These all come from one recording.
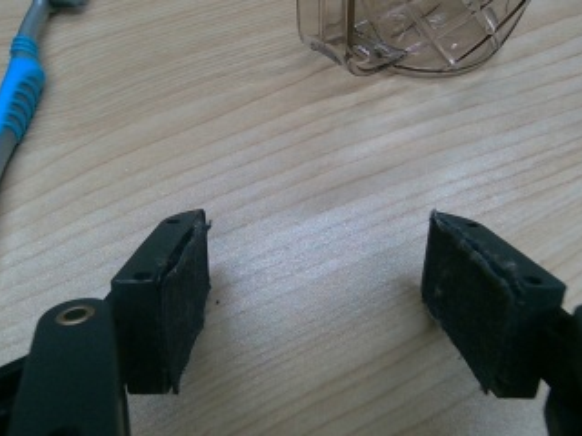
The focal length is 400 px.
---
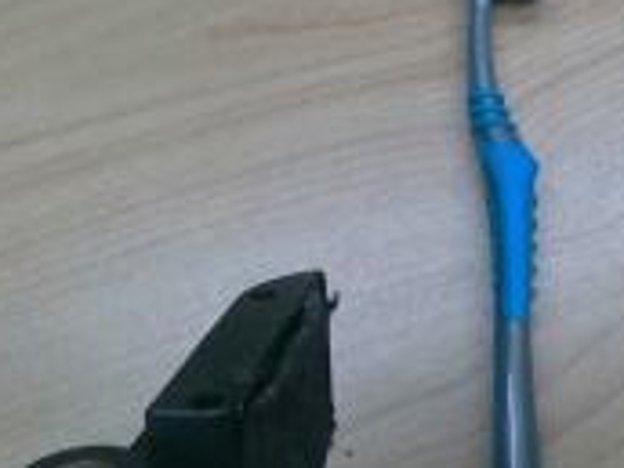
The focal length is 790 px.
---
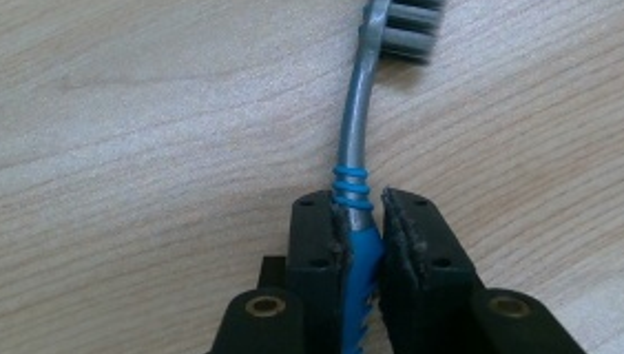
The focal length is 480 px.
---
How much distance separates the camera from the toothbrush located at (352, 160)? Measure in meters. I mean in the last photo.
0.091

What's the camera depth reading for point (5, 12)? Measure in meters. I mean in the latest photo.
0.119

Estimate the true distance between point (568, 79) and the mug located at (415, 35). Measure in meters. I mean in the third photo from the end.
0.065

